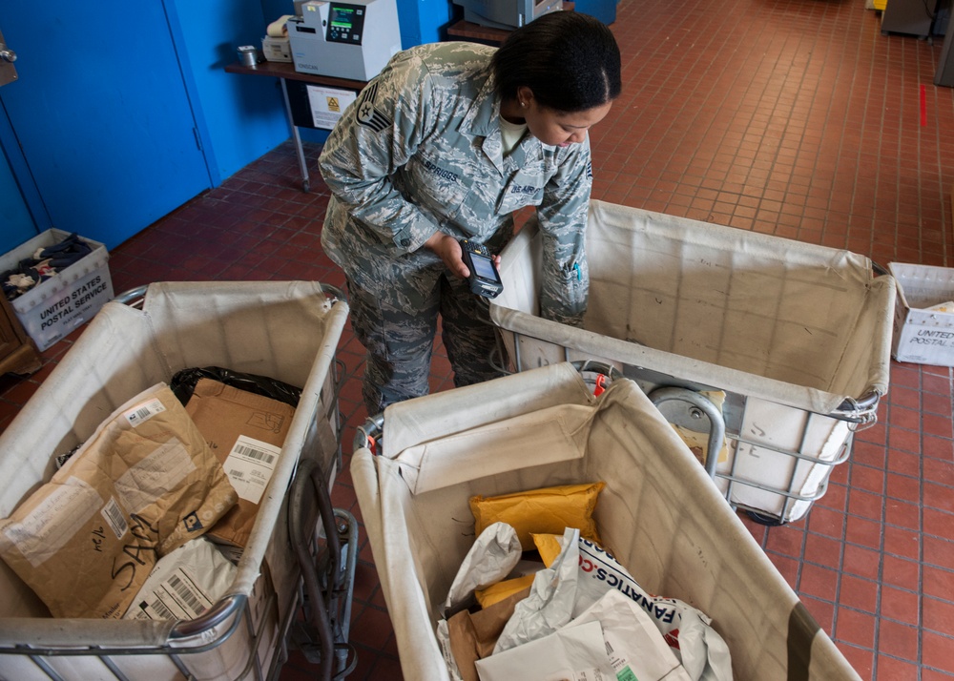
Question: So which is further, the black plastic wrap or the surface at (26,557)?
Answer: the black plastic wrap

Question: Can you tell me whether the camouflage trousers or the handheld barcode scanner is closer to the camera?
Answer: the handheld barcode scanner

Question: How far into the scene is the woman in camouflage uniform, counting from the camera?
Answer: approximately 220cm

Question: Tell me the distance between the woman in camouflage uniform located at (463,189) and the handheld barcode scanner located at (481,269).
Answer: approximately 18cm

Question: For this image, is the cardboard box located at (240,447) less than 95cm away from the camera?
Answer: no

